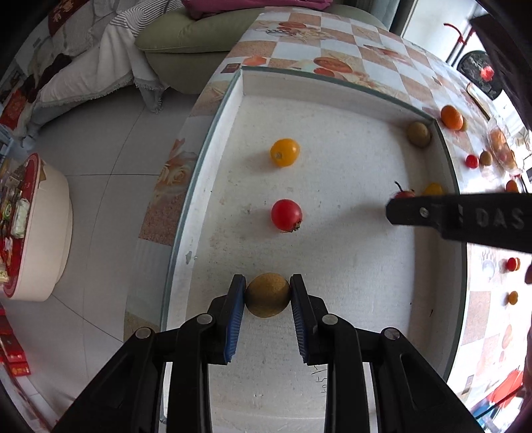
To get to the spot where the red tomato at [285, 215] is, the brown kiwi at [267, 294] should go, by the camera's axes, 1 cm right, 4 cm up and 2 cm forward.
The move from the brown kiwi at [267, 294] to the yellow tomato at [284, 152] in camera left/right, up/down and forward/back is 1 cm right, 9 cm up and 3 cm forward.
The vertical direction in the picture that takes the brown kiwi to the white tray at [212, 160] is up.
